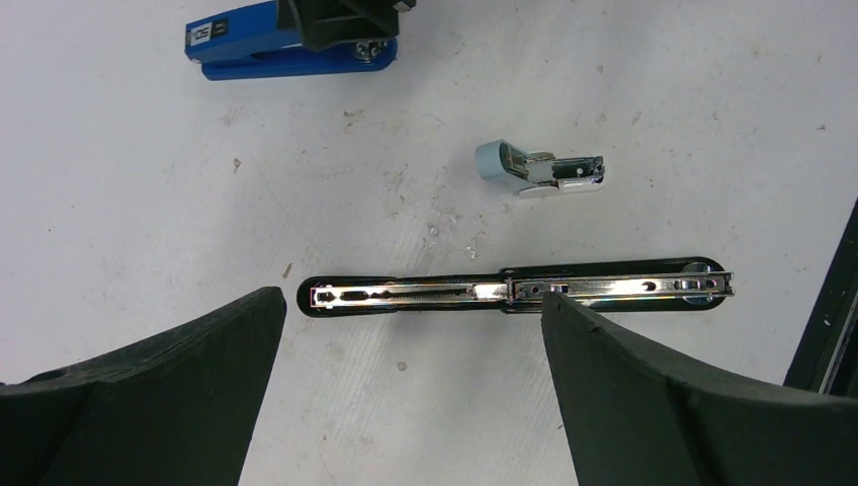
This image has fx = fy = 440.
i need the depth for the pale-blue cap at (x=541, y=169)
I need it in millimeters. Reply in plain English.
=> Depth: 297 mm.
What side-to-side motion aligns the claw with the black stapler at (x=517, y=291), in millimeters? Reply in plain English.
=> Estimate: 64 mm right.
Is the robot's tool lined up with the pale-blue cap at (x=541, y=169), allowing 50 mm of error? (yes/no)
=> No
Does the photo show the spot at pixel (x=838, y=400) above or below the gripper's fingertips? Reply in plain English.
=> The spot at pixel (x=838, y=400) appears below the gripper's fingertips in the photo.
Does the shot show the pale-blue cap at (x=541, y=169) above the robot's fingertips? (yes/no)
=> Yes.
